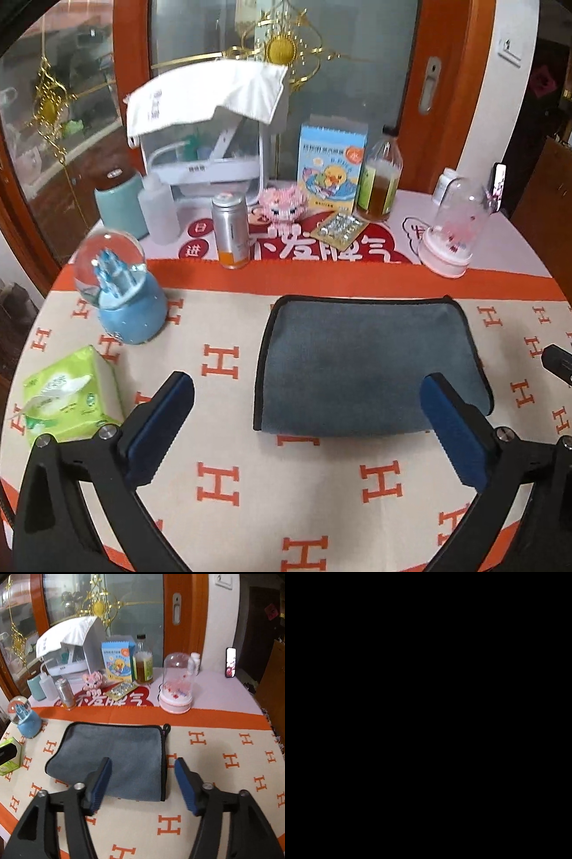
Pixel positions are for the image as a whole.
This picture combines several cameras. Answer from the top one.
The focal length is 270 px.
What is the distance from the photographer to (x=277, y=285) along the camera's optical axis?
0.407m

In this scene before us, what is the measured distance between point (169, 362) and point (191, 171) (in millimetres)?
350

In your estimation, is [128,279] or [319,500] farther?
[128,279]

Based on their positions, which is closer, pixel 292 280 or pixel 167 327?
pixel 167 327

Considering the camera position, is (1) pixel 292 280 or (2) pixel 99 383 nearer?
(2) pixel 99 383

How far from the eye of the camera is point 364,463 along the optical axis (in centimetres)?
23.7

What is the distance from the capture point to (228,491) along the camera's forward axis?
217 mm

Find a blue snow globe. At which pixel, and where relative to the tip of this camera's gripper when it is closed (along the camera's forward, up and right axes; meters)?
(124, 295), offset (0.161, 0.031, -0.207)

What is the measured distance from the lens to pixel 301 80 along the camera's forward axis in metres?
0.482

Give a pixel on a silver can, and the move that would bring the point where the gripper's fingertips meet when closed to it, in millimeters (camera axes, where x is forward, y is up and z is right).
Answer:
[230,232], offset (251, 119, -89)

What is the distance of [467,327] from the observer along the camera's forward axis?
1.052 ft

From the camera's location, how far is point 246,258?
0.423 meters

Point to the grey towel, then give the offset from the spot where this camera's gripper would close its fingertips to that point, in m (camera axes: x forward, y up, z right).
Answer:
(370, 365), offset (0.177, -0.055, 0.092)

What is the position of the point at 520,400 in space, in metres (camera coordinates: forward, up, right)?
(0.264, -0.169, 0.348)

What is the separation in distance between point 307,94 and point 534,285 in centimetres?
69.8

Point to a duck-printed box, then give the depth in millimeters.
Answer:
[332,172], 488 millimeters

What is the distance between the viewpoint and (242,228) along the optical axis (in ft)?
1.274

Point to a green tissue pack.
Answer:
[70, 394]

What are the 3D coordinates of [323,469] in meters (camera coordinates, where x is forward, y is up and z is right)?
(0.234, -0.192, 0.036)

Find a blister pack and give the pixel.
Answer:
[341,229]

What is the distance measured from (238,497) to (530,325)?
1.821ft

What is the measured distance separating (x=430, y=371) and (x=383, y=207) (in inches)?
13.21

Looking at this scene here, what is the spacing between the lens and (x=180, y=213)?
1.781 ft
